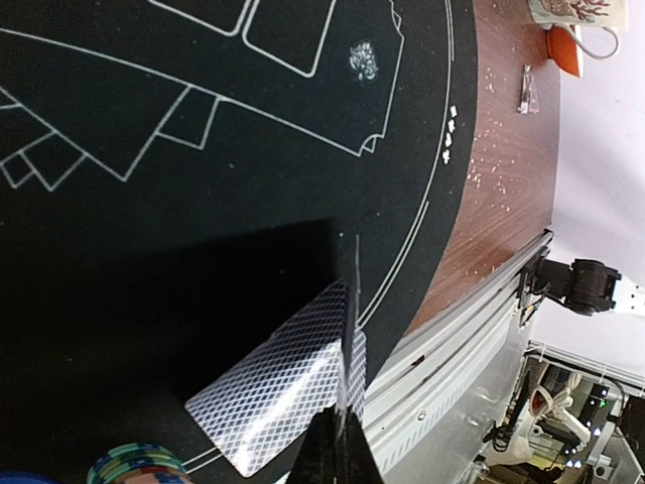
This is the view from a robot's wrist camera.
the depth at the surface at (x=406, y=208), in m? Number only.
0.181
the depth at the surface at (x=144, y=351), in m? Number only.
0.093
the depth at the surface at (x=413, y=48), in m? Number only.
0.158
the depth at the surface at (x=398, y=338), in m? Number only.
0.208
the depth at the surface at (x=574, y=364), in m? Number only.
0.639
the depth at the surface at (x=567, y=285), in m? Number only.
0.463
